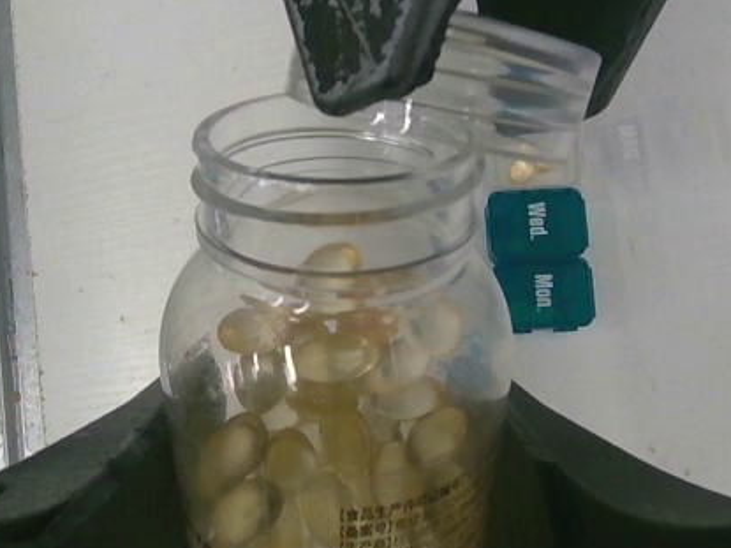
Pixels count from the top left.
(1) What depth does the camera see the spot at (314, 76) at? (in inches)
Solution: 2.9 inches.
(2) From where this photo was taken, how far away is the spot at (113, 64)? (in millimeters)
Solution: 321 millimeters.
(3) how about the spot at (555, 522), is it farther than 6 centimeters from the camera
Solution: Yes.
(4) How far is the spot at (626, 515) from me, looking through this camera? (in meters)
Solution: 0.063 meters.
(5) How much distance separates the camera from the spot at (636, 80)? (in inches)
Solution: 12.3 inches.
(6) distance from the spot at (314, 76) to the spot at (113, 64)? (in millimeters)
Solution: 282 millimeters.
